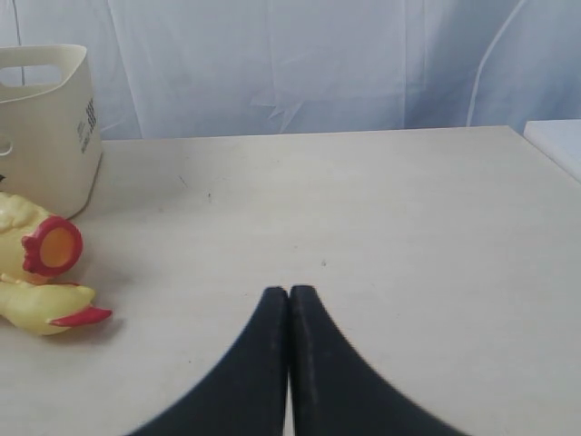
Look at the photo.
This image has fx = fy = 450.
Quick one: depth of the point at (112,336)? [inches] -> 13.8 in
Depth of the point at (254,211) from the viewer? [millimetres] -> 497 mm
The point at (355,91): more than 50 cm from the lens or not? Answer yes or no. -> yes
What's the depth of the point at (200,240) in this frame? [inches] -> 17.9 in
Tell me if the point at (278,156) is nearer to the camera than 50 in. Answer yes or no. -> yes
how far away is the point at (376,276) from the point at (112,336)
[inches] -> 8.8 in
